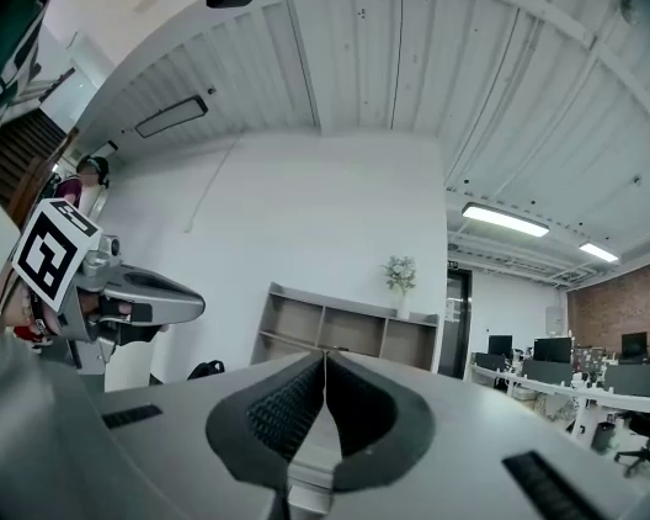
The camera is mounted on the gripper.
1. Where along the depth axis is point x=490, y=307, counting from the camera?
Roughly 2987 mm from the viewpoint.
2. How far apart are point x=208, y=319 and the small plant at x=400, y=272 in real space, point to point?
Just about 1279 mm.
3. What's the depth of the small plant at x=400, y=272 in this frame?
Around 956 mm.
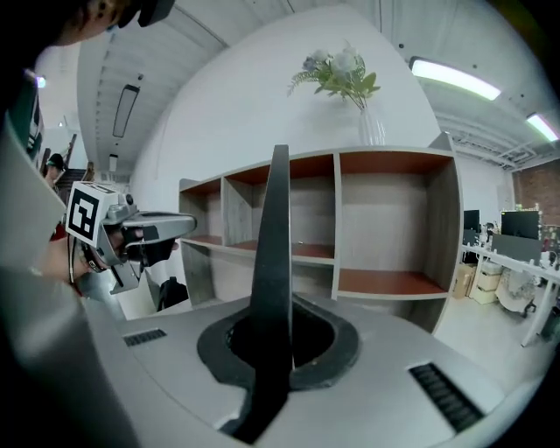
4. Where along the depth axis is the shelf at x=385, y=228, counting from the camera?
Roughly 311 mm from the viewpoint.
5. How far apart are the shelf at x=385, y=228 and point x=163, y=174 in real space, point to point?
Just about 1602 mm.
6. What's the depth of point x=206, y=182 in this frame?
Around 424 mm.
